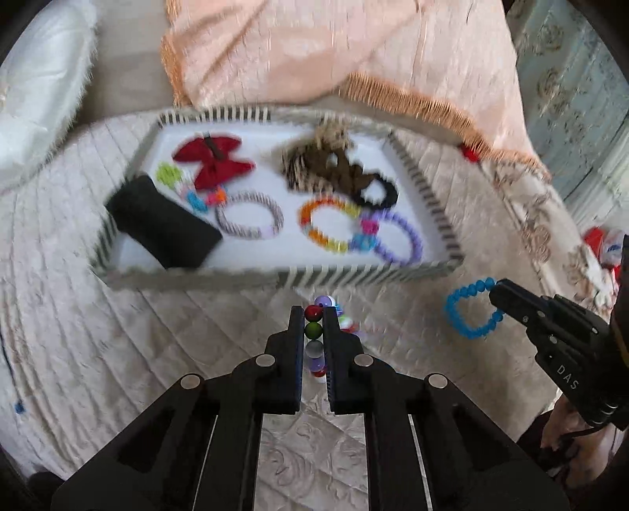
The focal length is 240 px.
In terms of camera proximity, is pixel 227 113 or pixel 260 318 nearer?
pixel 260 318

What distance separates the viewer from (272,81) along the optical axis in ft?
1.00

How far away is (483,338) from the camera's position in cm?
20.9

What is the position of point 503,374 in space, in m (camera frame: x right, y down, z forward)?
(0.219, 0.133, 0.187)

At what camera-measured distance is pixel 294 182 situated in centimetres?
24.4

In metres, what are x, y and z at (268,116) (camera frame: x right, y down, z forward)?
(-0.056, -0.185, 0.276)

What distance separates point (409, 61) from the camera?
0.955ft

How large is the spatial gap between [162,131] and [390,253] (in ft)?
1.04

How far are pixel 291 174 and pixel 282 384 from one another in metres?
0.22

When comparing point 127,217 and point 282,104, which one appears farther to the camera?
point 282,104

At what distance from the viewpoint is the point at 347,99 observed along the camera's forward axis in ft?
1.20

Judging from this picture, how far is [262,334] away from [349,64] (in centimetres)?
39.6

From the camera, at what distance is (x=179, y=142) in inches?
9.95

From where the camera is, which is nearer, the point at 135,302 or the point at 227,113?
the point at 135,302

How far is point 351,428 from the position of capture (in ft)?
0.47

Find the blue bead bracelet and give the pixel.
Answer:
(469, 314)

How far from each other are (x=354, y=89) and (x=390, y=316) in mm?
370

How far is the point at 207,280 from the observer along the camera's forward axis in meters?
0.16

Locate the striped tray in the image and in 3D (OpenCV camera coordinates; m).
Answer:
(354, 275), at (0.033, 0.014, 0.186)
